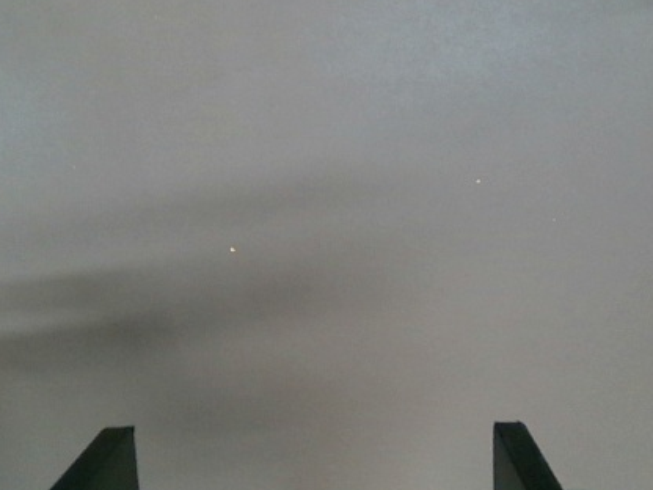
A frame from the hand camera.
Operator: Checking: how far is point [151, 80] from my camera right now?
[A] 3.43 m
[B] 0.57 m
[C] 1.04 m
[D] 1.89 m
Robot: B
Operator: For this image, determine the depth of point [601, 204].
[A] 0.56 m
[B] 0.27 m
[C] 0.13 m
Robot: A
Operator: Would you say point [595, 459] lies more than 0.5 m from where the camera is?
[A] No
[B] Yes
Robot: B
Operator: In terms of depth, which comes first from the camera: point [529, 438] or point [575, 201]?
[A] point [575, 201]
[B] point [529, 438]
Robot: B
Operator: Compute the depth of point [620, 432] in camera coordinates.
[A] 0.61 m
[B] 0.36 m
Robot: A
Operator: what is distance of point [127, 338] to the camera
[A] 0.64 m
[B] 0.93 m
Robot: A
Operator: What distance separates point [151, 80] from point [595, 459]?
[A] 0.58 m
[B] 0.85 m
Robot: A
